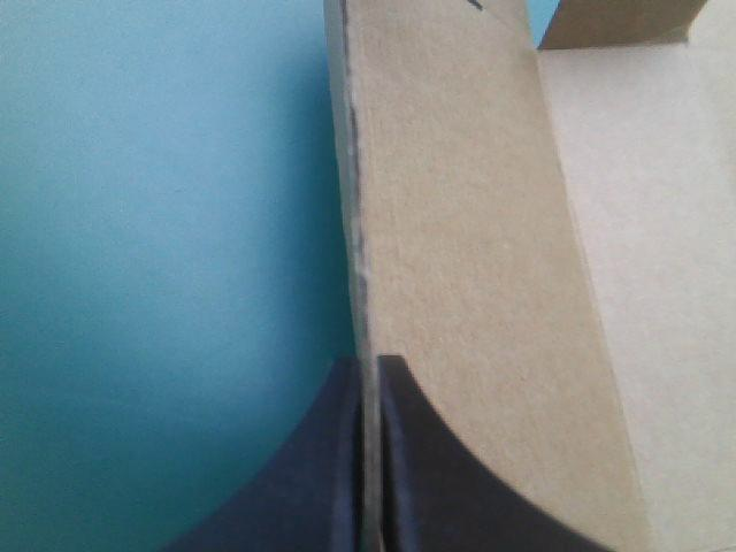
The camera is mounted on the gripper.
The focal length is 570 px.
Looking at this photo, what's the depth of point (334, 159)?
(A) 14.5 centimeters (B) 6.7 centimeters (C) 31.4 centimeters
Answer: C
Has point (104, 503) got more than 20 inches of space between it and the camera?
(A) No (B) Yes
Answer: A
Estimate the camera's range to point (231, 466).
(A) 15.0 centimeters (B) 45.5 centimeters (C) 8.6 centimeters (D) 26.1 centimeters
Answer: D
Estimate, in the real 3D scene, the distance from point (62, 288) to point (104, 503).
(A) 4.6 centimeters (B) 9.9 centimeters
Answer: B
